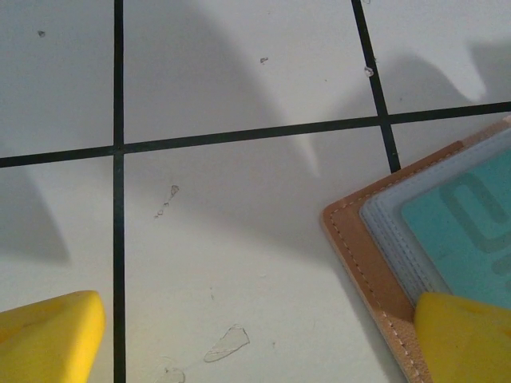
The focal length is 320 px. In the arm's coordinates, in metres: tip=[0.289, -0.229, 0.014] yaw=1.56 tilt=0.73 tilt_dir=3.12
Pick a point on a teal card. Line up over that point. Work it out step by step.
Teal card: pixel (458, 221)
Where the gripper would land: (258, 305)
Offset right in the image ≈ 0.062 m
Offset up in the image ≈ 0.026 m
Image right, in the arm's axes = (cos(yaw), sin(yaw)) = (cos(1.56), sin(1.56)) = (0.011, 1.000)
Image up, in the arm's axes = (-sin(yaw), cos(yaw)) = (-1.000, 0.011)
Move = offset right * image right + offset up * image up = 0.062 * (0.011, 1.000) + 0.026 * (-1.000, 0.011) = (-0.025, 0.062) m
New position = tip + move = (0.289, -0.229) + (-0.025, 0.062) = (0.264, -0.167) m
Length of the move = sqrt((-0.025)^2 + 0.062^2) = 0.067 m
Lined up before the move (within 0.02 m)? 0.067 >= 0.02, so no
